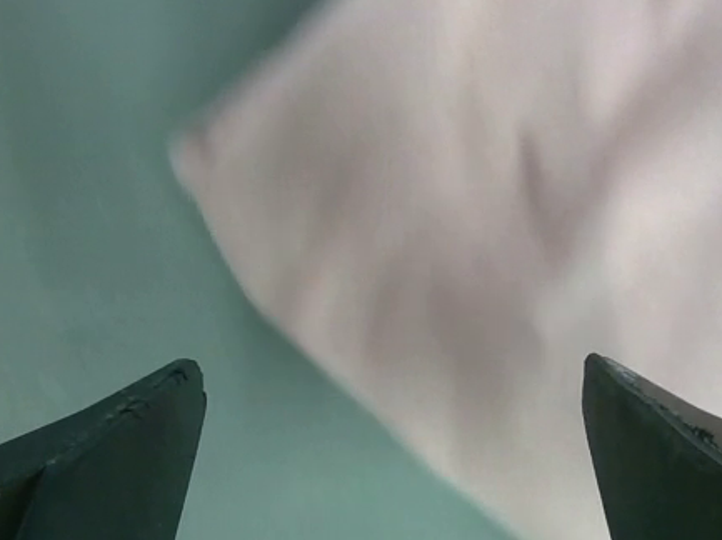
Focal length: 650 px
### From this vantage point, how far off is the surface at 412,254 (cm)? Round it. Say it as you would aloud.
Nineteen centimetres

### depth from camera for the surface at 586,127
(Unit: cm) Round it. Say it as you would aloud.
Nineteen centimetres

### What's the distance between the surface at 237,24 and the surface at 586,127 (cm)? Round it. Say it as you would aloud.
Ten centimetres

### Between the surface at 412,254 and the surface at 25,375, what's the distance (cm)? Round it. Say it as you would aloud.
Twelve centimetres

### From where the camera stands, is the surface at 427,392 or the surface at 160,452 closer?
The surface at 160,452

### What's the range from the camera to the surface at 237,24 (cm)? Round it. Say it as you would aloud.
Eighteen centimetres

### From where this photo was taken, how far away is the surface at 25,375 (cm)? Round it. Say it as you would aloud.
Nineteen centimetres

